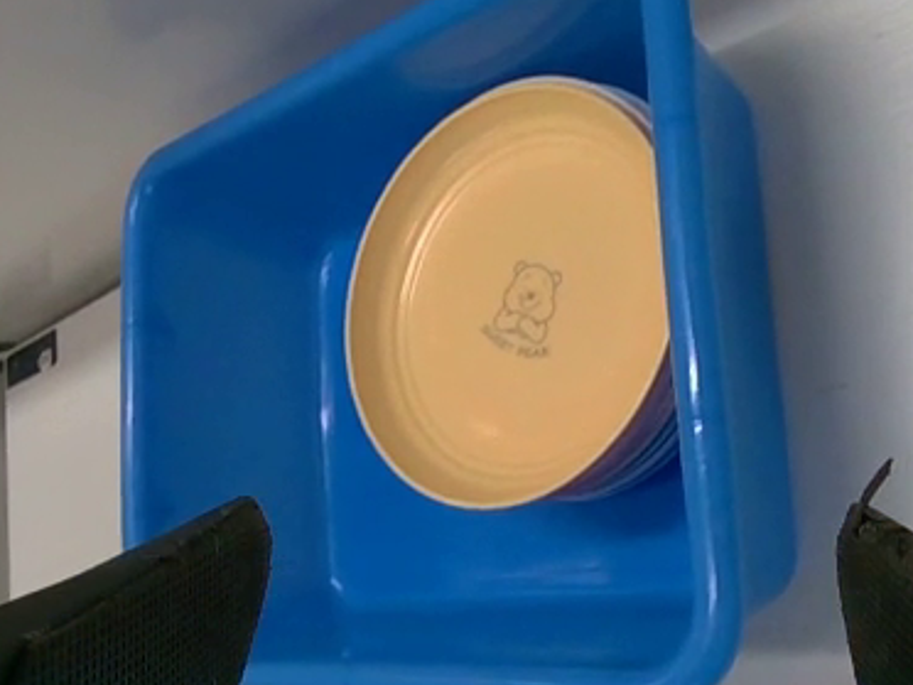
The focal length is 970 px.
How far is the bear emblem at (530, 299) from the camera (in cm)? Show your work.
True size ≈ 3.4 cm
Edge pixels: (518, 332), (543, 265)
Size in the image = √((543 − 518)² + (332 − 265)²) = 72 px
Depth = focal length × true size / size in the image = 970 × 3.4 / 72 = 45.8 cm
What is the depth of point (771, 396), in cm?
43.1
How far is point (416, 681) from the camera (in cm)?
40.1
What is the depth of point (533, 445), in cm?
44.3
